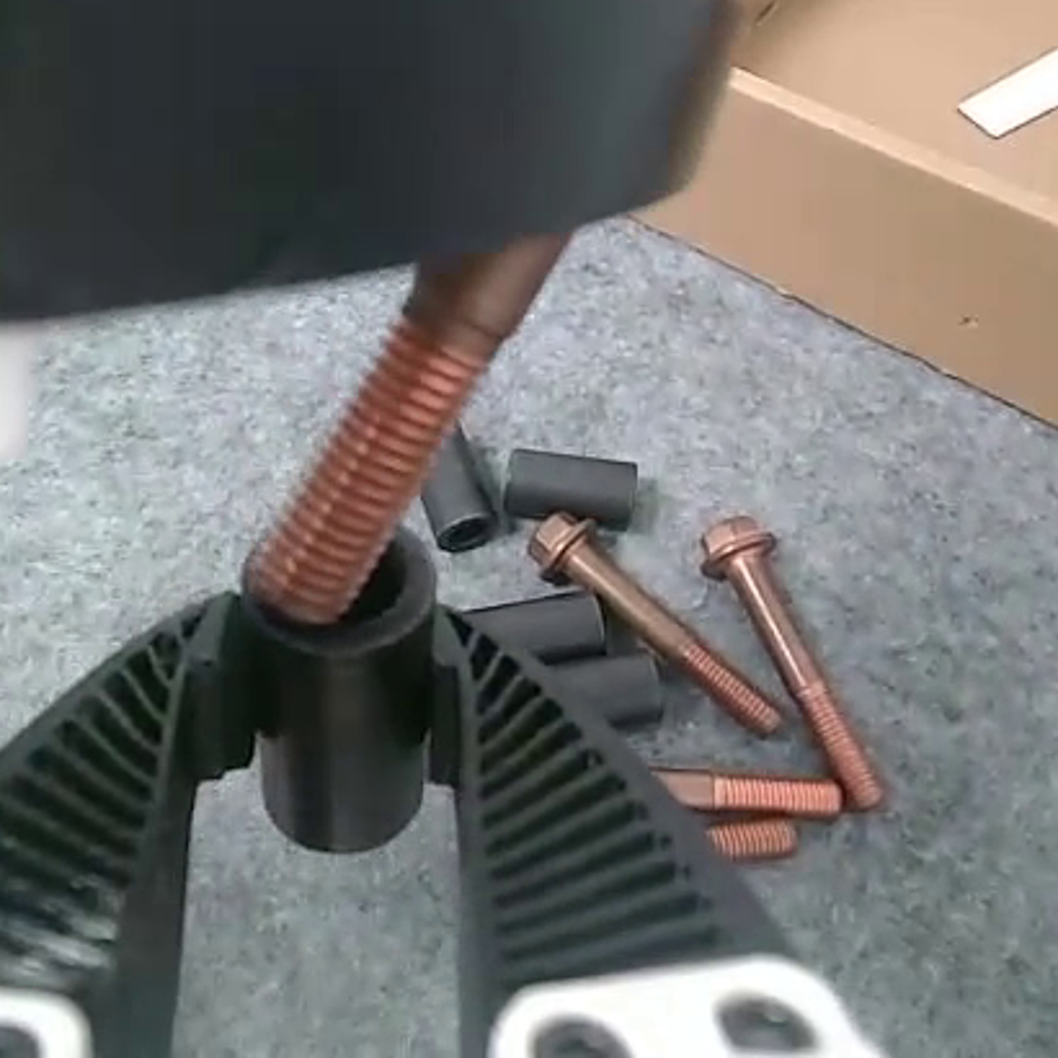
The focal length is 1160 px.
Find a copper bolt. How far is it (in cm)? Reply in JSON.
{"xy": [566, 548], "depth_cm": 29.9}
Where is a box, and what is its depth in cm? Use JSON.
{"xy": [1030, 259], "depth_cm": 28.5}
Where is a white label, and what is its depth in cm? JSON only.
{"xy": [1046, 83], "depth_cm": 38.5}
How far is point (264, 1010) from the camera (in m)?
0.262
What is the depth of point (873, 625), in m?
0.296
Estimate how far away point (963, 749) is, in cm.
27.8
